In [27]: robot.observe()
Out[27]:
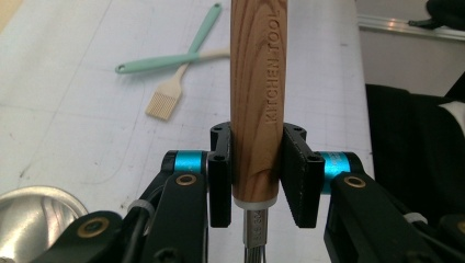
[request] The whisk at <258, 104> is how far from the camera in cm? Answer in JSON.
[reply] {"estimate_cm": 8.1}
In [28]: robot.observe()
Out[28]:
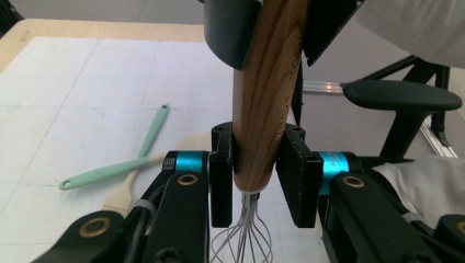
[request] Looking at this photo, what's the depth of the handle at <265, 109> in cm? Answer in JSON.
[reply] {"estimate_cm": 8.0}
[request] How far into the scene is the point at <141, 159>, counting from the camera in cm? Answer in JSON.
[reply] {"estimate_cm": 31.8}
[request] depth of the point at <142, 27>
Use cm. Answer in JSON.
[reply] {"estimate_cm": 54.7}
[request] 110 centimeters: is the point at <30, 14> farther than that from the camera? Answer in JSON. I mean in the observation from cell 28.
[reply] {"estimate": true}
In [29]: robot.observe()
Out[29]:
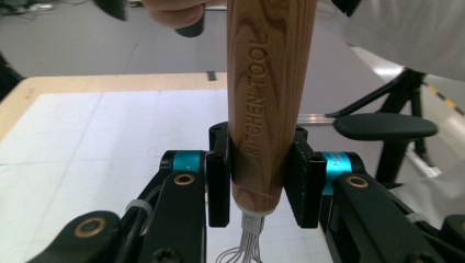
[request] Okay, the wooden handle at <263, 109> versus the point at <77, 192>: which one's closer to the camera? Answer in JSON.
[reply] {"estimate": "wooden handle at <263, 109>"}
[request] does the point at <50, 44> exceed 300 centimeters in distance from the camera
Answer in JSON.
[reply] {"estimate": false}
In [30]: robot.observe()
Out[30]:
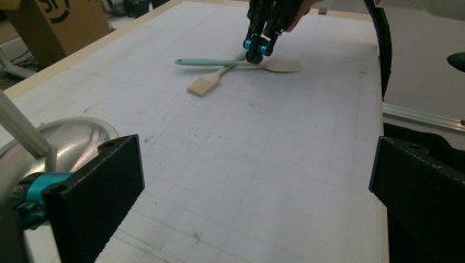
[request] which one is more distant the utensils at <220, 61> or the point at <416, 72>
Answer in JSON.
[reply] {"estimate": "point at <416, 72>"}
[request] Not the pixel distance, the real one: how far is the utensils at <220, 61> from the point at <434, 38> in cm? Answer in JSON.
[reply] {"estimate_cm": 131.8}
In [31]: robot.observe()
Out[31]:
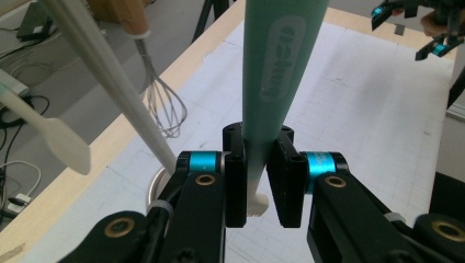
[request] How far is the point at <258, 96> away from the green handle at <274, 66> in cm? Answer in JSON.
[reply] {"estimate_cm": 1.3}
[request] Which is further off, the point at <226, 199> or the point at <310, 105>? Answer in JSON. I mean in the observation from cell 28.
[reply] {"estimate": "point at <310, 105>"}
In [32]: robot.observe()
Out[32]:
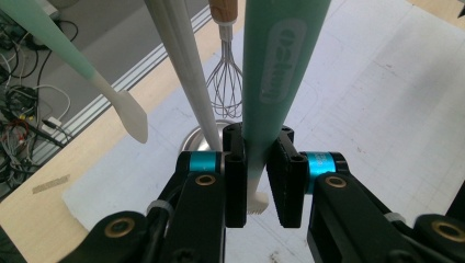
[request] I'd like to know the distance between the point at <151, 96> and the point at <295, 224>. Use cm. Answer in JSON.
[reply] {"estimate_cm": 43.9}
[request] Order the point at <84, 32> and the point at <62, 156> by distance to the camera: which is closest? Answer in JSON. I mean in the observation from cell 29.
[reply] {"estimate": "point at <62, 156>"}
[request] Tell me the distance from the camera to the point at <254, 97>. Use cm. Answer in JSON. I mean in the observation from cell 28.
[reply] {"estimate_cm": 7.8}
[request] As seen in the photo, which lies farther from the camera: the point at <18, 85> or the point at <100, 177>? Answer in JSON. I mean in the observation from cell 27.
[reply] {"estimate": "point at <18, 85>"}
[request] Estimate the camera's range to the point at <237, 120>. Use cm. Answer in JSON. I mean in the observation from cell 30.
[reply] {"estimate_cm": 31.0}
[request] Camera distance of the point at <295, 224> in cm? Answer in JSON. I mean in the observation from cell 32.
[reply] {"estimate_cm": 9.1}
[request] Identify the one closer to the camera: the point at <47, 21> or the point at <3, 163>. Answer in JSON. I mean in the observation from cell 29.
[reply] {"estimate": "point at <3, 163>"}
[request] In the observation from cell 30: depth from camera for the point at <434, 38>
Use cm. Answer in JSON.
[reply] {"estimate_cm": 116.0}
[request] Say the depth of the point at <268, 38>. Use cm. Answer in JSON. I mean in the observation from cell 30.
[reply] {"estimate_cm": 34.5}
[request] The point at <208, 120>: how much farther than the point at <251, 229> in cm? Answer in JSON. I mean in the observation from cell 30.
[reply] {"estimate_cm": 10.3}
